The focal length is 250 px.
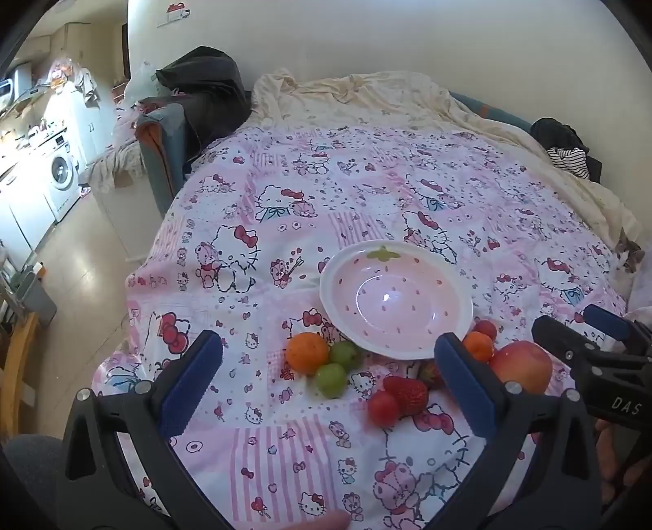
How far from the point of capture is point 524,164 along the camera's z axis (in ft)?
2.255

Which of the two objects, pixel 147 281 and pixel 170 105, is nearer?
pixel 147 281

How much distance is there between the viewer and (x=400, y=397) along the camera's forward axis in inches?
7.81

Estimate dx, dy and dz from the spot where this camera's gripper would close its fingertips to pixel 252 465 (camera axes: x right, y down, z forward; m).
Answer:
(-0.057, 0.122, 0.008)

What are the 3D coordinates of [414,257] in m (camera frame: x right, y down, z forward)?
(0.133, -0.007, 0.368)

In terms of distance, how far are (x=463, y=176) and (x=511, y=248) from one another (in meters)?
0.301

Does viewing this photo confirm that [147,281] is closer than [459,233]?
Yes

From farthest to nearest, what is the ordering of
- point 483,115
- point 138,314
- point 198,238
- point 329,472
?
point 483,115 > point 198,238 > point 138,314 > point 329,472

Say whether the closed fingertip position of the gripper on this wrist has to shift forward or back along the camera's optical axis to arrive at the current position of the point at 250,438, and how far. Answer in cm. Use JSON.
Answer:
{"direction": "forward", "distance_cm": 3.6}

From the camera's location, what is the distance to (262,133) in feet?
2.283

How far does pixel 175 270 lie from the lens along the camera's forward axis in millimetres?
290

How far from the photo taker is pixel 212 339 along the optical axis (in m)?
0.096

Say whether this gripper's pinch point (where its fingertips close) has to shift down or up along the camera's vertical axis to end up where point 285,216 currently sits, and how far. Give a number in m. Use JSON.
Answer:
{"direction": "up", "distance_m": 0.109}

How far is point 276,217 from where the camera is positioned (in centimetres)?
40.3

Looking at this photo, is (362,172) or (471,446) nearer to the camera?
(471,446)

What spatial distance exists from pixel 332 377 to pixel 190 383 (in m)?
0.160

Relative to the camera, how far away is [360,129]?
2.800 ft

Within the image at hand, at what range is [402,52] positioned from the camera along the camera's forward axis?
1.225m

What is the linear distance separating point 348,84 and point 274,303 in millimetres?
1471

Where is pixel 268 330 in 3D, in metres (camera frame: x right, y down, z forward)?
(-0.065, 0.076, 0.264)

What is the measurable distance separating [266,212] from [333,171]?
0.746 ft

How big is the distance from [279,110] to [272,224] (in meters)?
1.074

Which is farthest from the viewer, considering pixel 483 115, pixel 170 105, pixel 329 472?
pixel 483 115

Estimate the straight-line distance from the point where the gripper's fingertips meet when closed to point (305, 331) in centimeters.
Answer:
15.5

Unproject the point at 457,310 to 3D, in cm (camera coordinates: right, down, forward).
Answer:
(17.1, 6.4, 29.5)

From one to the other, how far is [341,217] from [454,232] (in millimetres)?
212

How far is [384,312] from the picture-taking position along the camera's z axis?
0.307 m
